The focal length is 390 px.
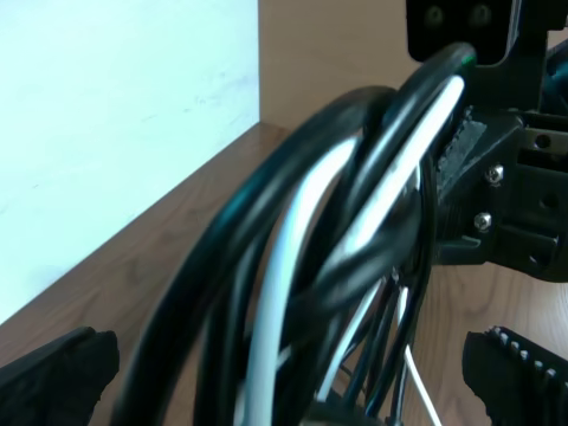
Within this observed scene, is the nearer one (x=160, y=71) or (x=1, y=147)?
(x=1, y=147)

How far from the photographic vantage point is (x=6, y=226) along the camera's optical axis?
1.478 ft

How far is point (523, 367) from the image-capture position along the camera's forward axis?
72mm

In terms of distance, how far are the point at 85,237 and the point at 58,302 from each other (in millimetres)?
101

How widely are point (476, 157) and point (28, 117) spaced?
0.47 meters

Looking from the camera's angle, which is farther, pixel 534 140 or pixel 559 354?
pixel 559 354

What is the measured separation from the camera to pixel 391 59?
762mm

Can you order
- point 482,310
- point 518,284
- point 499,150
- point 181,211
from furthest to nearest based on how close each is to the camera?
point 181,211 > point 518,284 > point 482,310 > point 499,150

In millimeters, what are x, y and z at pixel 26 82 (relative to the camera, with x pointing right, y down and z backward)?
(-281, -143, -423)

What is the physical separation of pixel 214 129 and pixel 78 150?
0.33 metres

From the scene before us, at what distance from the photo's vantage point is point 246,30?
0.80 meters

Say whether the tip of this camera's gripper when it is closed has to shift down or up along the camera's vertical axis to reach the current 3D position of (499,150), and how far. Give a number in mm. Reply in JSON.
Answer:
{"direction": "up", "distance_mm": 58}

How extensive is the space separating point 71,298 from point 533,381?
56.1 centimetres

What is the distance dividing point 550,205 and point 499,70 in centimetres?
6.3

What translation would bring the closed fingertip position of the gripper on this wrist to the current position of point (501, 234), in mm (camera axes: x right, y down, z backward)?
(96, -24, -75)

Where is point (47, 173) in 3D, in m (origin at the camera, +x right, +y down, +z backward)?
(-0.292, -0.049, -0.480)

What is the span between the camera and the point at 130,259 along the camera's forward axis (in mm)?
579

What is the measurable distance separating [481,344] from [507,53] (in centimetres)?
12.4

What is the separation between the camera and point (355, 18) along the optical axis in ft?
2.45

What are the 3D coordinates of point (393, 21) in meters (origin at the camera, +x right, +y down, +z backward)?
(0.208, -0.363, -0.722)

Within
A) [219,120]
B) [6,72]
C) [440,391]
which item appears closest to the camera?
[6,72]

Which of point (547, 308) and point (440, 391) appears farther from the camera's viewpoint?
point (547, 308)

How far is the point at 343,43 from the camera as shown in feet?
2.56

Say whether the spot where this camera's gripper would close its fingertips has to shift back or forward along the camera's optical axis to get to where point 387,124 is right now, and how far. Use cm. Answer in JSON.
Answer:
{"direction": "back", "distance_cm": 2.0}

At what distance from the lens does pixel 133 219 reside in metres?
0.65

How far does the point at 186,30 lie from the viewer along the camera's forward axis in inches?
24.93

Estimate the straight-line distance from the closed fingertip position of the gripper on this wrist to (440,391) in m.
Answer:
0.42
